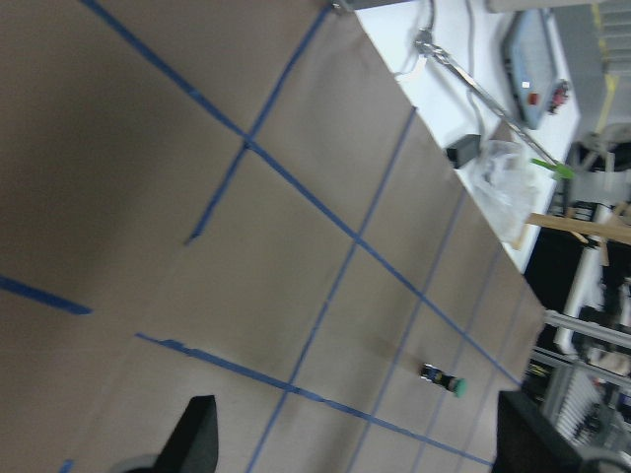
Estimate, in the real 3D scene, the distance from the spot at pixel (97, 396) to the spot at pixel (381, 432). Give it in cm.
58.2 centimeters
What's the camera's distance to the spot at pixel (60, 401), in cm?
42.8 centimeters
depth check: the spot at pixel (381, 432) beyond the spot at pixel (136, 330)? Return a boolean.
true
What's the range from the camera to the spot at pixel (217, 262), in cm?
53.9 centimeters
